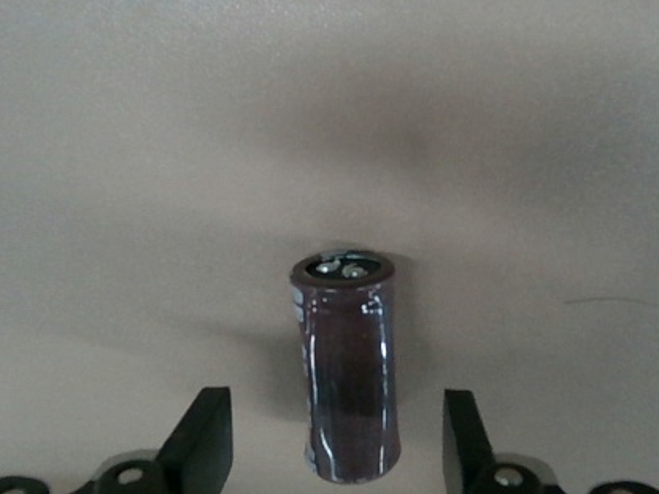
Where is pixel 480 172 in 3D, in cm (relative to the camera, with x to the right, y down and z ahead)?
(4.4, -2.2, 17.5)

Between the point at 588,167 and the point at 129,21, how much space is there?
0.448ft

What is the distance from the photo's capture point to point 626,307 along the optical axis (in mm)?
184

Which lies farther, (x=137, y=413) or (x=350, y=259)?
(x=137, y=413)

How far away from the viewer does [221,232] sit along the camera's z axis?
0.189m

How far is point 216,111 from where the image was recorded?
0.178m

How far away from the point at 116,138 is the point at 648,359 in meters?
0.176

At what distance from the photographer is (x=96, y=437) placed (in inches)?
8.51

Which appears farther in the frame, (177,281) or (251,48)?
(177,281)

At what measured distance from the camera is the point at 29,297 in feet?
0.663

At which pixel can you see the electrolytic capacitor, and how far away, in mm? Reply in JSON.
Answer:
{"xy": [348, 369], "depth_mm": 165}

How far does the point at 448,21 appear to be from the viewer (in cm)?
16.3

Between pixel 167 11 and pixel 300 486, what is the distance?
0.157 meters

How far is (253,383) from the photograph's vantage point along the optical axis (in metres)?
0.204

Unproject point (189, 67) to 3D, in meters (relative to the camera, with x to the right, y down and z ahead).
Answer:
(-0.039, -0.051, 0.174)

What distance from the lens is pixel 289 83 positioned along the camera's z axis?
0.173m

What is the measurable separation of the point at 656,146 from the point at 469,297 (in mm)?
70

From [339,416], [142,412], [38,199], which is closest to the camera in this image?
[339,416]
